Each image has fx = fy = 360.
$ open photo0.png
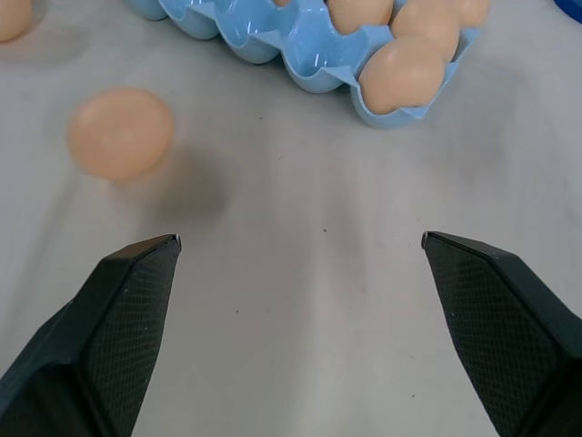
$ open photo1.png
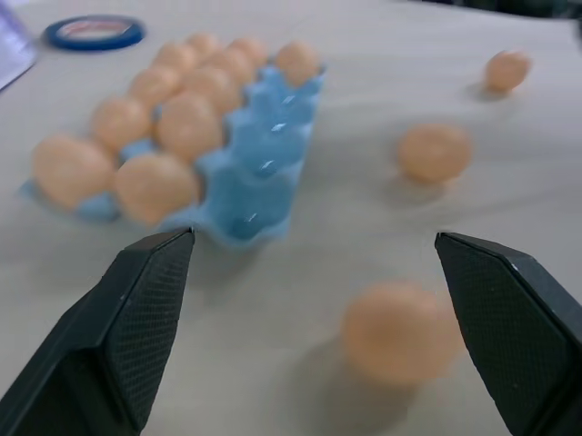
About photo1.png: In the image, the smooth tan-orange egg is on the right.
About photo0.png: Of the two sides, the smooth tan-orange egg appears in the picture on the left.
